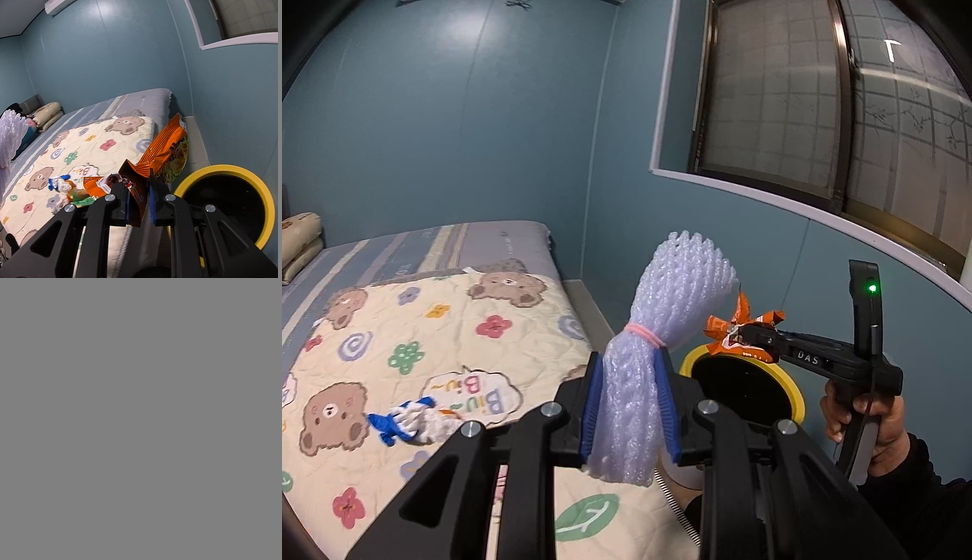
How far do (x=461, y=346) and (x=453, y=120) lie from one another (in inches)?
58.78

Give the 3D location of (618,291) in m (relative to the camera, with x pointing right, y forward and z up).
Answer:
(-0.046, 1.344, 0.006)

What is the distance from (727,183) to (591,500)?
727 millimetres

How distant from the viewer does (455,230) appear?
127.3 centimetres

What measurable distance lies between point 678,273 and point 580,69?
5.997 feet

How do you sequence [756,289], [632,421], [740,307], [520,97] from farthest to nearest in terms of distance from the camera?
[520,97]
[756,289]
[740,307]
[632,421]

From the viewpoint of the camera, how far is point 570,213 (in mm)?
1713

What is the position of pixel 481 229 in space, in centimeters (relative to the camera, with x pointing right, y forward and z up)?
(-81.2, 130.2, 35.1)

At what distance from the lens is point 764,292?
21.63 inches

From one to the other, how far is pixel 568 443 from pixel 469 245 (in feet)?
4.227

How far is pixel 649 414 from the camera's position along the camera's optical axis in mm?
87

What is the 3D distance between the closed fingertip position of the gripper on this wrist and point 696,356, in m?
0.415

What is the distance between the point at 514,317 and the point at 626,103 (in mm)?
1155

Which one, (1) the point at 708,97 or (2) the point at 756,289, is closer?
(2) the point at 756,289

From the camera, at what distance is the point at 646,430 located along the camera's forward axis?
0.084m

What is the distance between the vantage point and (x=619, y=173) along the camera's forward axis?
121.6cm

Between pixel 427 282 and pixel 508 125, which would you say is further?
pixel 508 125

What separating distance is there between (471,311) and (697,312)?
61.0cm

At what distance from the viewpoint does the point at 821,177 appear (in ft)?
1.689

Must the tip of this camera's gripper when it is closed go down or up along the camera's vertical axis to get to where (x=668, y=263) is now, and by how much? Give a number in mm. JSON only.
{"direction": "up", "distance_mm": 51}

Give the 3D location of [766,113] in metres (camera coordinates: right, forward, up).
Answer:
(0.449, 0.620, 0.579)

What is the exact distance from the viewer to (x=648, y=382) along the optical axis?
96 mm

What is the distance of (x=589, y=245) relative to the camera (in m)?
1.739

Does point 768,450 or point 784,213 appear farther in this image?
point 784,213

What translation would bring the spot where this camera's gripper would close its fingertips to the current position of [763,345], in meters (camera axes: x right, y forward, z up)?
(0.141, 0.112, -0.019)

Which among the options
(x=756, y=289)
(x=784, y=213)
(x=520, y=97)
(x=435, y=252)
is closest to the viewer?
(x=784, y=213)

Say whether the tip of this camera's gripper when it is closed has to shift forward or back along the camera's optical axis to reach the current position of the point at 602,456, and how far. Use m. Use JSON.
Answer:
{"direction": "back", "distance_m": 0.051}
